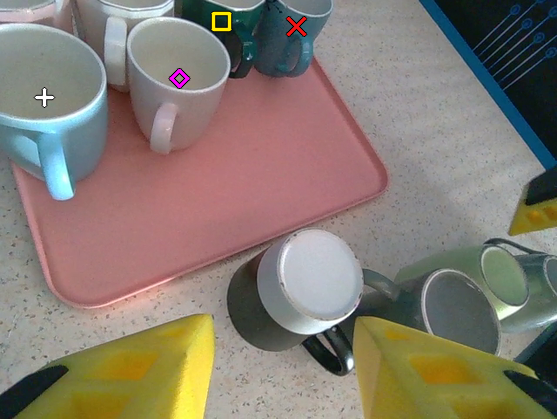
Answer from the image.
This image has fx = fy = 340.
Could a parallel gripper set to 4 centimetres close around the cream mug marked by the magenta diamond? no
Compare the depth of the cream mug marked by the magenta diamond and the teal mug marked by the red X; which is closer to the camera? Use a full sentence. Checking the cream mug marked by the magenta diamond against the teal mug marked by the red X, the one with less depth is the cream mug.
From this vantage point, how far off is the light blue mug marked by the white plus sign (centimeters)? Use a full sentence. From the viewpoint of this photo, the light blue mug marked by the white plus sign is 23.6 centimetres away.
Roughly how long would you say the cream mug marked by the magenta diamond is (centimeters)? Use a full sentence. From one end to the other, the cream mug marked by the magenta diamond is roughly 11.3 centimetres.
